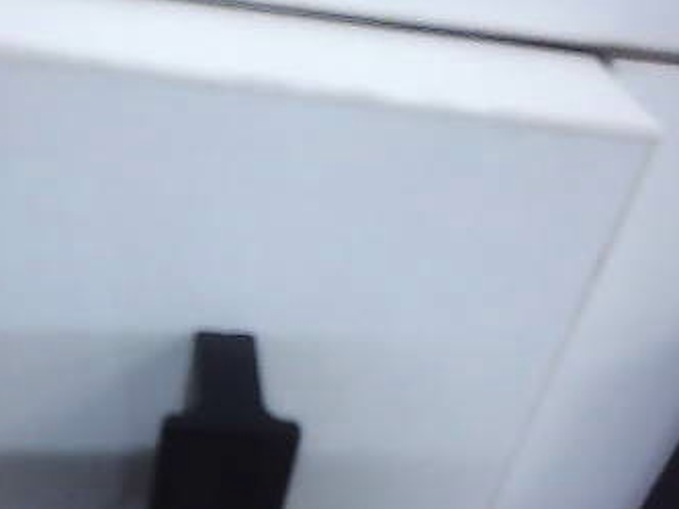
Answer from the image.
In this image, the depth of the spot at <250, 430> is roughly 8.0 centimeters.
From the camera's viewpoint, the closer of the spot at <133, 146> and the spot at <424, 477> is the spot at <133, 146>.
Straight-line distance, the spot at <31, 66> to the spot at <78, 217>: 1.6 centimeters.
The spot at <78, 217> sits 8.7 centimeters from the camera.
From where the picture was taken, the spot at <291, 270> is about 9.2 centimeters away.
Straight-line distance, the spot at <133, 146> to the spot at <424, 477>: 5.3 centimeters.
Taking depth into account, the spot at <291, 270> and the spot at <250, 430> are 1.8 centimeters apart.
The spot at <72, 313> has a depth from the camera of 9.3 centimeters.
